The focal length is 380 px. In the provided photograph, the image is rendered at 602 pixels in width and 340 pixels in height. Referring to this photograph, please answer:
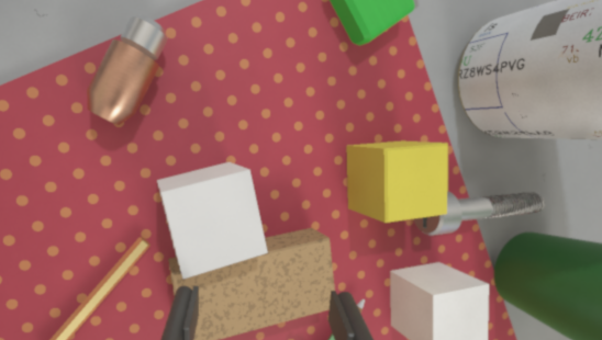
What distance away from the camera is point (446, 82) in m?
0.227

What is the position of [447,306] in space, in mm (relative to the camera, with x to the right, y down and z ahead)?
(68, 65, 197)

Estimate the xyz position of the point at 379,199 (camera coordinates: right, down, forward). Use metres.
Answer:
(0.034, 0.013, 0.180)

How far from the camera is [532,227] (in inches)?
10.41

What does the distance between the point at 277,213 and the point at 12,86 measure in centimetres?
12.9

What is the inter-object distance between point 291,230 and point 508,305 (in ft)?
0.517

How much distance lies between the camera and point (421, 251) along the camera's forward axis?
22.9 cm

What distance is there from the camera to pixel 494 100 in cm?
20.8

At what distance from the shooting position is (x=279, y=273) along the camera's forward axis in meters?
0.173

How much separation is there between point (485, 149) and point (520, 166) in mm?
29

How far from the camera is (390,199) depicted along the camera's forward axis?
177 mm

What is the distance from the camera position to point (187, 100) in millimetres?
167

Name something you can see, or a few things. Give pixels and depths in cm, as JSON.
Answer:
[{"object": "cube", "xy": [212, 217], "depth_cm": 14.3}, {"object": "bolt", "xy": [479, 211], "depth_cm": 21.9}, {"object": "plug", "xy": [126, 70], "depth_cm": 13.7}, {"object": "box", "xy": [263, 286], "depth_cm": 17.0}]

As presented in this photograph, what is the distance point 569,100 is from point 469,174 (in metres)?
0.070

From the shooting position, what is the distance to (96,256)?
6.20 inches

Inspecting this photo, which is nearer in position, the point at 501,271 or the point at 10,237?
the point at 10,237
